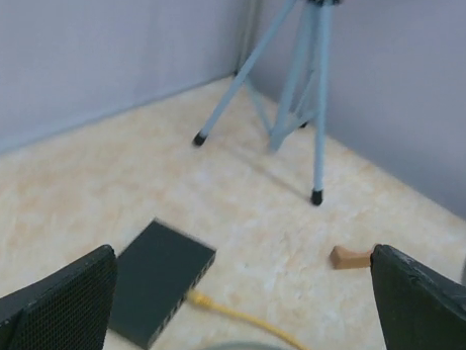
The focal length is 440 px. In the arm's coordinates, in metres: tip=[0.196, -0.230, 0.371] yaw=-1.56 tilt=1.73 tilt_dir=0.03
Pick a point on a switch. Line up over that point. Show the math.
Switch: pixel (158, 280)
Spot straight below the gripper: below the image
Offset right in the image ≈ -0.063 m
Offset up in the image ≈ 0.241 m
Image right, in the arm's axes = (cos(yaw), sin(yaw)) = (cos(-1.56), sin(-1.56)) = (0.011, -1.000)
Image up, in the arm's axes = (-sin(yaw), cos(yaw)) = (1.000, 0.011)
Move = offset right × image right + offset up × image up = -0.063 × (0.011, -1.000) + 0.241 × (1.000, 0.011) = (0.240, 0.066) m
New position = tip + move = (0.196, -0.230) + (0.240, 0.066) = (0.436, -0.164) m
Distance to move = √(0.240² + 0.066²) = 0.249 m
Lined up before moving (within 0.02 m)? 0.249 ≥ 0.02, so no
